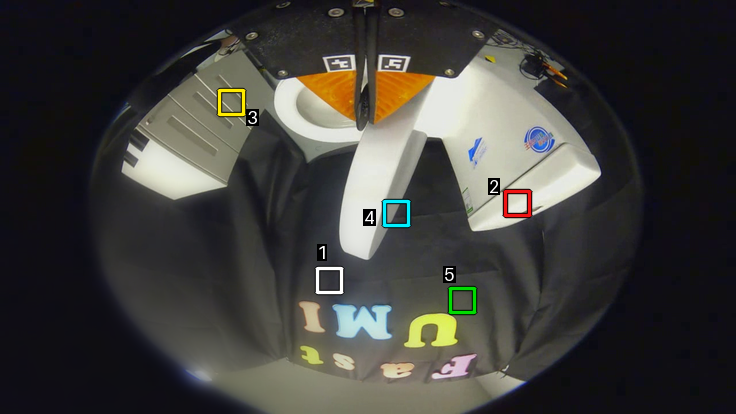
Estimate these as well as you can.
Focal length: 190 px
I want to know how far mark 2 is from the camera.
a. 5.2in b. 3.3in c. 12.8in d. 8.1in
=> d
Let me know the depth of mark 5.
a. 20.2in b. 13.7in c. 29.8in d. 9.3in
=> c
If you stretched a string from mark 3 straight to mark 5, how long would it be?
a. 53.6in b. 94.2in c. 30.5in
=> a
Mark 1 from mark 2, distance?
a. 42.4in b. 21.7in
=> a
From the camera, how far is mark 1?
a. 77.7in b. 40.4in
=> b
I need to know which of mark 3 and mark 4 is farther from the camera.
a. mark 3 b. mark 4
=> b
